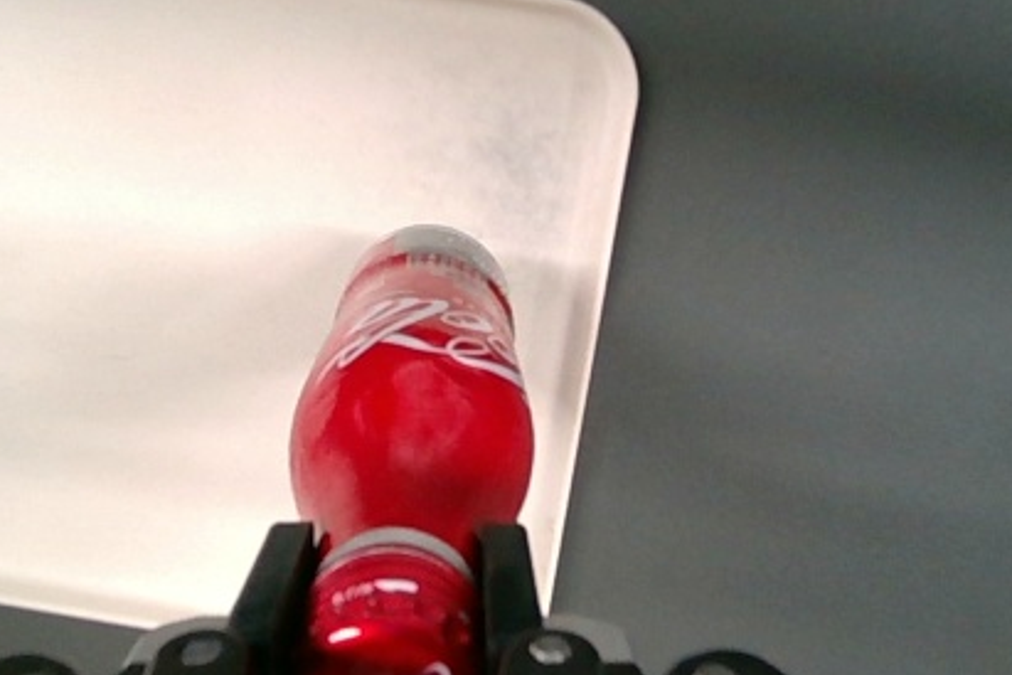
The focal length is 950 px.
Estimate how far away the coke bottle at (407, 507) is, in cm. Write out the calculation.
Actual size ≈ 3.9 cm
Edges: (299, 507), (520, 507)
Size in pixels = 520 − 299 = 221 px
Distance = focal length × actual size ÷ size in pixels = 950 × 3.9 ÷ 221 = 16.8 cm
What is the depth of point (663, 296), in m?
0.369
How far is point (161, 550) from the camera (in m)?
0.384
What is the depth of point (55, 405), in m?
0.380
